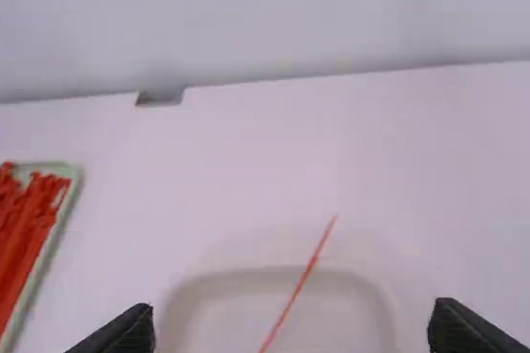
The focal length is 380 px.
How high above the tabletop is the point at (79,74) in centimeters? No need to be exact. roughly 2 cm
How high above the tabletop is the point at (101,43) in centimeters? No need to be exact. roughly 7 cm
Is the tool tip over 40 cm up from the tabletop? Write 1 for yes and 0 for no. 0
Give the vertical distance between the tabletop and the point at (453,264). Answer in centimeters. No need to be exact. roughly 0 cm
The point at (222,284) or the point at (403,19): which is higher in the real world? the point at (403,19)
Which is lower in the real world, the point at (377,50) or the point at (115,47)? the point at (377,50)
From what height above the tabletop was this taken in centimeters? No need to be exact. roughly 32 cm
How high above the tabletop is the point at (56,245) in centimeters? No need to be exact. roughly 0 cm
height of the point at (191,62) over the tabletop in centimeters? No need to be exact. roughly 3 cm
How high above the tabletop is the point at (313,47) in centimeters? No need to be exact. roughly 3 cm
